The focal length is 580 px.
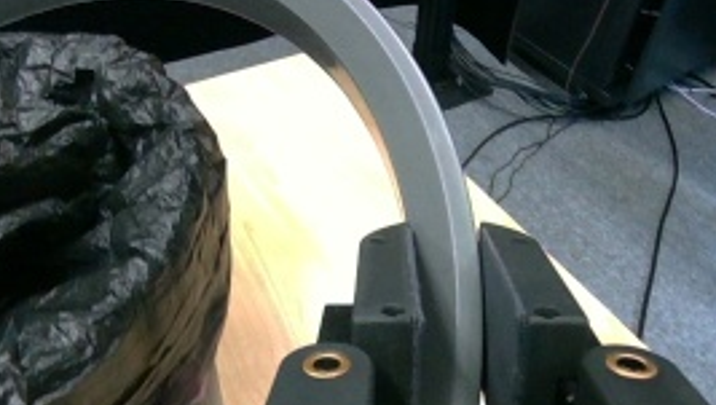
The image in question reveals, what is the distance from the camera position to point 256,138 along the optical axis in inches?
28.18

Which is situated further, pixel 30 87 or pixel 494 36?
pixel 494 36

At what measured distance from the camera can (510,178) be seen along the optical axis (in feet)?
5.252

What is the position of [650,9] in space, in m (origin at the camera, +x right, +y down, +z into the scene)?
(0.772, -0.507, 1.538)

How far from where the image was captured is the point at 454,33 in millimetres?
1809

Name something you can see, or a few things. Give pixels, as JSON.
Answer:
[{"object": "ring", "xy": [382, 76]}]

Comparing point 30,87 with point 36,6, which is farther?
point 30,87

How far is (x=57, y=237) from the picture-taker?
0.245 meters

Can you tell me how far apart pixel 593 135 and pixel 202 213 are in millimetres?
1699

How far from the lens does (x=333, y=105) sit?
769mm

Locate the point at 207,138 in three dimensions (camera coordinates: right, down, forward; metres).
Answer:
(-0.070, -0.030, 0.282)

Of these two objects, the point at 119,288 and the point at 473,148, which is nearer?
the point at 119,288

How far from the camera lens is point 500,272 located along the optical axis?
0.288ft

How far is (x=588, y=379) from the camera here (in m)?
0.067

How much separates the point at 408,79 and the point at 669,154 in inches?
72.34

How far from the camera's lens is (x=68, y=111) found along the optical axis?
27.5 cm

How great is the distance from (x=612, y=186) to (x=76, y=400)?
160.5 centimetres

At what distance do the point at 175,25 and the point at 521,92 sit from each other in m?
1.029
